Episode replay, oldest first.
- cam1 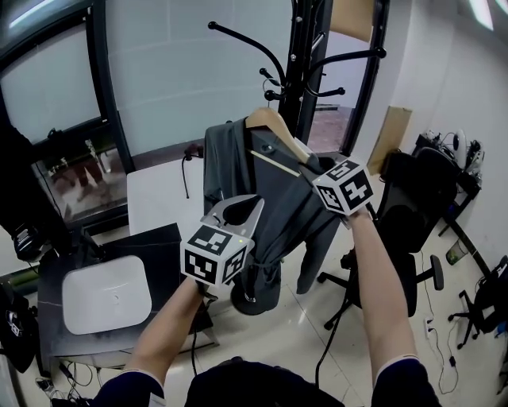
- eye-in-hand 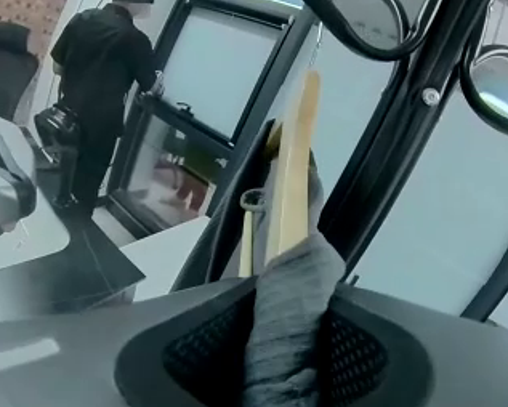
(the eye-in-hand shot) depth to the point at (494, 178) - 88.5 cm
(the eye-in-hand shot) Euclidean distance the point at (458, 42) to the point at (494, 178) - 133.3 cm
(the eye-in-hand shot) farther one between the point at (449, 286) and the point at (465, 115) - the point at (449, 286)
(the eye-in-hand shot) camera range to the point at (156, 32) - 140.6 cm
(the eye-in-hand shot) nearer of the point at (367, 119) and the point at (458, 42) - the point at (458, 42)
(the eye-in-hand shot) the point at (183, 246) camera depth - 113.4 cm
